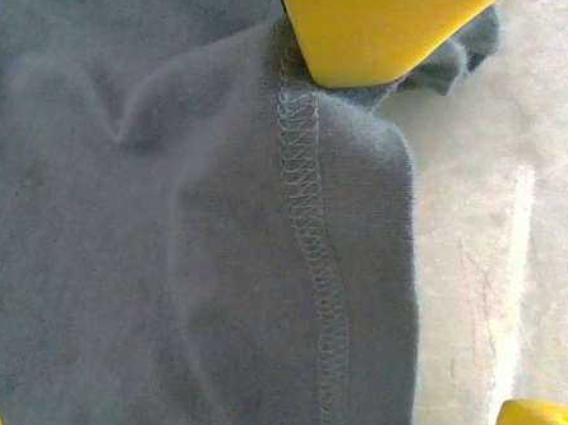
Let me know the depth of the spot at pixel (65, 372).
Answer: 14 centimeters, roughly.
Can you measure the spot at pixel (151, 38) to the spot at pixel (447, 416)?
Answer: Around 15 centimeters.
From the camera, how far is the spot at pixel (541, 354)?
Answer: Looks like 14 centimeters.
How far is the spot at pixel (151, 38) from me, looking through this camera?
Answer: About 17 centimeters.
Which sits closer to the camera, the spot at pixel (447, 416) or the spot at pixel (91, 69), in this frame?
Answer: The spot at pixel (447, 416) is closer to the camera.
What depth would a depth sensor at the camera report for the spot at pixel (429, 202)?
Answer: Depth: 15 centimeters.
